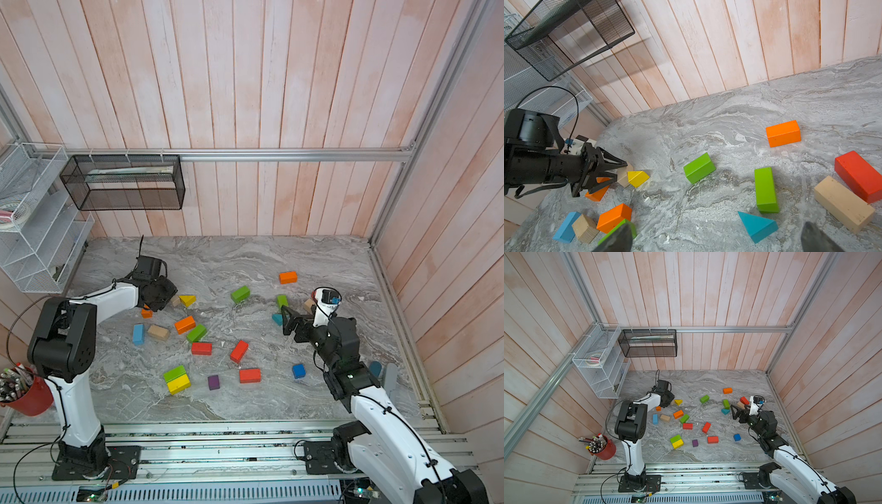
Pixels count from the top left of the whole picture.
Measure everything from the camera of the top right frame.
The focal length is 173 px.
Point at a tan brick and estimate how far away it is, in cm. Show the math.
Pixel: (844, 203)
Endpoints: (832, 215), (852, 192)
Apparent size = sqrt((852 - 832)**2 + (215 - 192)**2) = 30 px
Real size ~ 3.7 cm
Depth = focal length * real size / apparent size = 173 * 3.7 / 30 = 21.3 cm
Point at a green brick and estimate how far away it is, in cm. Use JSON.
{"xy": [766, 189], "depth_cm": 26.9}
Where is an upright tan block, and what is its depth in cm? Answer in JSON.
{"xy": [623, 175], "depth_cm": 44.3}
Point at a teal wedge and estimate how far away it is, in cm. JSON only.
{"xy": [758, 225], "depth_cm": 23.9}
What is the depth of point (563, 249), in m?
0.407
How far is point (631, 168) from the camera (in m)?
0.471
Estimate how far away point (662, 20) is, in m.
0.511
